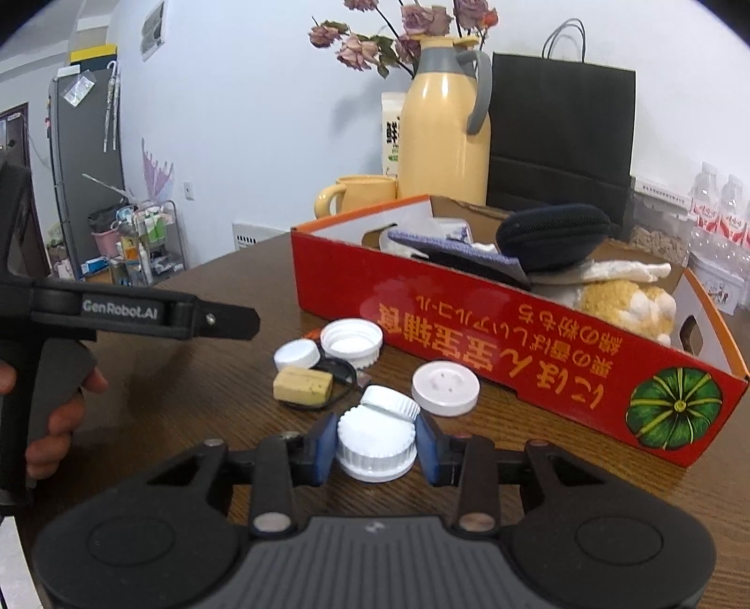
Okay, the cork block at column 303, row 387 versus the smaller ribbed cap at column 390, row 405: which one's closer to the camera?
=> the smaller ribbed cap
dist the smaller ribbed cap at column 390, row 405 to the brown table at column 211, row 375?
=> 14.5 centimetres
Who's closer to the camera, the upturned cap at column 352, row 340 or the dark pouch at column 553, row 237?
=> the dark pouch
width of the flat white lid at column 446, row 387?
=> 4.0 centimetres
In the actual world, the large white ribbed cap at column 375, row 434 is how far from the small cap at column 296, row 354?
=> 10.1 centimetres
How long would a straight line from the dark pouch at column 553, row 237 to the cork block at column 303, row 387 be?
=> 16.9 centimetres
